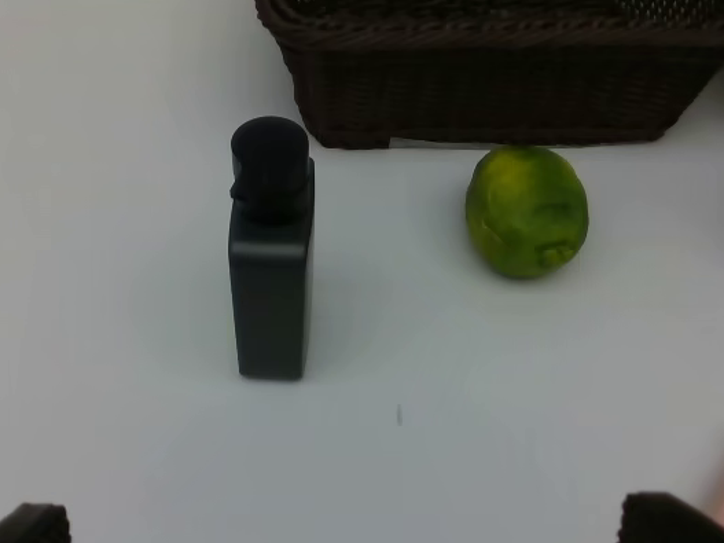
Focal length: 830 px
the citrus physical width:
65 mm
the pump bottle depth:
348 mm
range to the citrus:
445 mm
